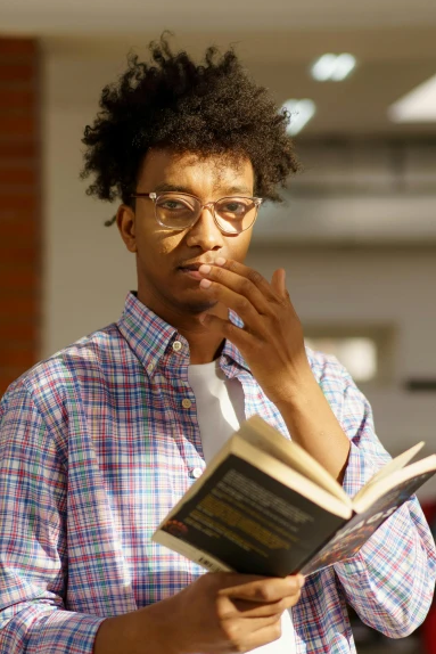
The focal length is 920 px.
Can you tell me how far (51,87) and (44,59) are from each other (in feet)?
4.11

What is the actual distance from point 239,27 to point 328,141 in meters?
3.40

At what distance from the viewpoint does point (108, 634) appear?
1.08 metres

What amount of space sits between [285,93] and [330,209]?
1.50m

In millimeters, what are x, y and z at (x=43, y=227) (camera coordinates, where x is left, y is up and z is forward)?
(592, 338, 3132)

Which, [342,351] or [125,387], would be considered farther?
[342,351]

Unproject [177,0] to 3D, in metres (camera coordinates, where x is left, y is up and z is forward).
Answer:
(0.13, 1.05, 2.99)

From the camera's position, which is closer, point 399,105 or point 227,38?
point 227,38

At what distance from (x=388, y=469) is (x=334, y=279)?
625 centimetres

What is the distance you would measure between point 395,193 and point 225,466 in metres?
5.69

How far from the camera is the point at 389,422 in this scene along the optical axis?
7.20m

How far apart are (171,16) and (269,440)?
2316 mm

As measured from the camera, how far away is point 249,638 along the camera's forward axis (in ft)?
3.33

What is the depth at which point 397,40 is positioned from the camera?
3.17 metres

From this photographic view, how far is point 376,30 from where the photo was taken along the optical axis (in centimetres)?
306

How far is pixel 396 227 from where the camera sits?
644 centimetres

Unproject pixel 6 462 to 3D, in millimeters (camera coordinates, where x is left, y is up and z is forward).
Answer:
(273, -174, 1185)

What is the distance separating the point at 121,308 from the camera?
452 centimetres

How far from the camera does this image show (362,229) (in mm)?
6395

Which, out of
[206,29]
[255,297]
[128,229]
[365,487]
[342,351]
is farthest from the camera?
[342,351]

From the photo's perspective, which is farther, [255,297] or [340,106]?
[340,106]

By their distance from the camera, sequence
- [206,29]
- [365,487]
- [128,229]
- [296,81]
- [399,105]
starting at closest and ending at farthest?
[365,487]
[128,229]
[206,29]
[296,81]
[399,105]

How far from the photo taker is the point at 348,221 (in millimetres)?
6390
